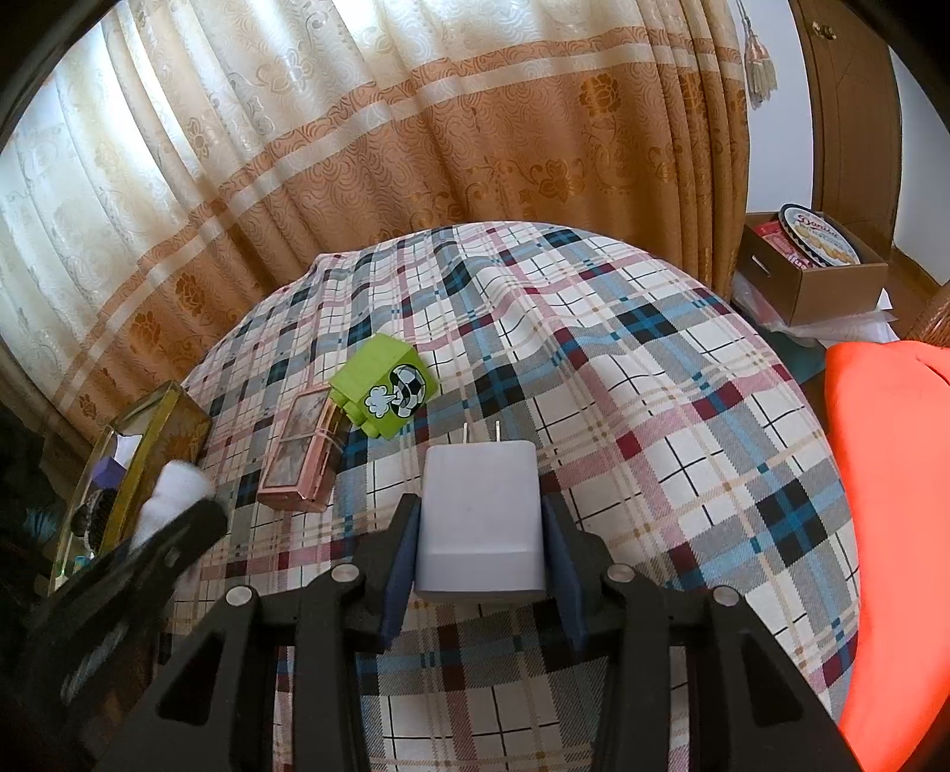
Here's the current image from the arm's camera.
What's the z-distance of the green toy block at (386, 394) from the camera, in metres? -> 0.165 m
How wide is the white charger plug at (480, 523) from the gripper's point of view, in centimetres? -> 3.6 cm
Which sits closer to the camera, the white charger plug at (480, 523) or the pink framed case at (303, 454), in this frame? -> the white charger plug
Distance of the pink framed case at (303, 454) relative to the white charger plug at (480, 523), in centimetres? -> 10.7 cm
